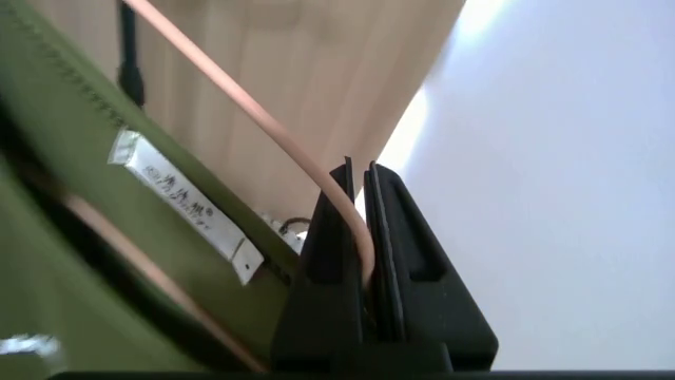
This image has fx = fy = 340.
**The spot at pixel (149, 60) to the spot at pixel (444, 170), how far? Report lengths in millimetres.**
744 millimetres

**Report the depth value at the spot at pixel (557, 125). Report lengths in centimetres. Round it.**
67 centimetres

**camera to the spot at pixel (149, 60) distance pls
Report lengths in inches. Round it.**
29 inches

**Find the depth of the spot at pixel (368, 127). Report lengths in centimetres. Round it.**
102 centimetres

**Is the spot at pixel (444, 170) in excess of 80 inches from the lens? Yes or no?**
no

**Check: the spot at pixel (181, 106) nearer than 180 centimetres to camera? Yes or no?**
yes

